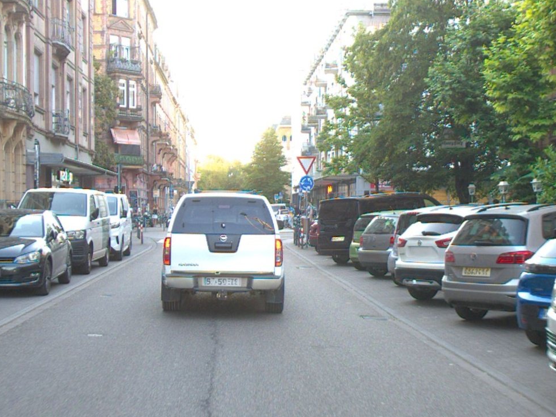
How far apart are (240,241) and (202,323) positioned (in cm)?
120

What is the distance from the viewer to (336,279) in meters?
21.4

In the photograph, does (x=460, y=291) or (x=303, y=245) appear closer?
(x=460, y=291)

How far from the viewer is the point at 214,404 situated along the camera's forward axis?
293 inches

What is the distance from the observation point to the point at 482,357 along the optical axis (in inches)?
391

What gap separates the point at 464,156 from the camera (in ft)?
117

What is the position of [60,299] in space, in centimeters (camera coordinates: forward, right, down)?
(1574, -370, 146)

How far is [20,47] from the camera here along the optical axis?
32.3m

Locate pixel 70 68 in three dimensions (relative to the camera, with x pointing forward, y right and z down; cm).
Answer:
(4176, -939, -603)

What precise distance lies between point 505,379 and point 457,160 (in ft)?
92.8

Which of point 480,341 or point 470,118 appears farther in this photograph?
point 470,118

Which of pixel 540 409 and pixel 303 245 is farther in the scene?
pixel 303 245

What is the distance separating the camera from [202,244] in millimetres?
12960

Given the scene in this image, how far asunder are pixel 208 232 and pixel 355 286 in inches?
275

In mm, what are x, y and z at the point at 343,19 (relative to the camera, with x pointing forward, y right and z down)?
(66291, 4733, -12985)

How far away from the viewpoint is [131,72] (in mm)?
70973

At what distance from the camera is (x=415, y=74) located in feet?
124

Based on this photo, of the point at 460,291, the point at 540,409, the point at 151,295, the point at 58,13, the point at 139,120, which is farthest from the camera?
the point at 139,120

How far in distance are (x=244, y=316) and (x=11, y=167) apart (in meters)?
19.4

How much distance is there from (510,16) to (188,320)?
2202 centimetres

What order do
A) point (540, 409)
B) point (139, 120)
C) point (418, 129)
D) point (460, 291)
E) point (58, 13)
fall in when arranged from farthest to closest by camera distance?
point (139, 120)
point (58, 13)
point (418, 129)
point (460, 291)
point (540, 409)

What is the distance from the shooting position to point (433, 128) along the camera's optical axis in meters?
35.0

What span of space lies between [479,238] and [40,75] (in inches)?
1056
